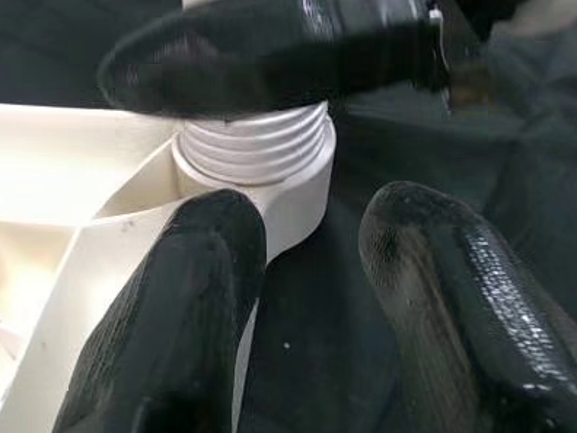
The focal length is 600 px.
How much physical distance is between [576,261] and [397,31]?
4.79 inches

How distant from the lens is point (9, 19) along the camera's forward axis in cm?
29.1

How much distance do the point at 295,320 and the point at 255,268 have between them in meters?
0.095

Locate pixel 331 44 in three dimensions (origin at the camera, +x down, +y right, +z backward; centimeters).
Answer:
(-3.3, 0.8, -11.3)

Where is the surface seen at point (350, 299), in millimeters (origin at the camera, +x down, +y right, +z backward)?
(26, 19, -187)

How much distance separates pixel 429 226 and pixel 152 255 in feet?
0.117

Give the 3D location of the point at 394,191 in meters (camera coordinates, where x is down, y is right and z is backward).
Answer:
(-0.004, 0.016, -0.092)

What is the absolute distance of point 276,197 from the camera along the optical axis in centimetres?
17.8

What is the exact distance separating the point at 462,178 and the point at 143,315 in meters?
0.180

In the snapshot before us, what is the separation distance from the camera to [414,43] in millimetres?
119

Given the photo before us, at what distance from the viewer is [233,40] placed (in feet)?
0.375

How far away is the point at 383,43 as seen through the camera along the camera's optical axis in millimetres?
116

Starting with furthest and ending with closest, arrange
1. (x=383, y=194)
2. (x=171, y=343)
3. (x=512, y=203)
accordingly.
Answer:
1. (x=512, y=203)
2. (x=383, y=194)
3. (x=171, y=343)

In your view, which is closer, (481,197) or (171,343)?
(171,343)

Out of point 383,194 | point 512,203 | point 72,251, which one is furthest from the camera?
point 512,203

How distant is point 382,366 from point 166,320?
118 mm

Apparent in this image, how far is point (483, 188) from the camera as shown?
0.722 ft

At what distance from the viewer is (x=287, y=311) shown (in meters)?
0.184

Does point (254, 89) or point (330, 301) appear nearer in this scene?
point (254, 89)

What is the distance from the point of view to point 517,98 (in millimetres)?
255

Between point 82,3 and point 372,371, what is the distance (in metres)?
0.242

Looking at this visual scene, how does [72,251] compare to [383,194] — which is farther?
[72,251]

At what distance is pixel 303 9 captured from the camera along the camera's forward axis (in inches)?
4.49
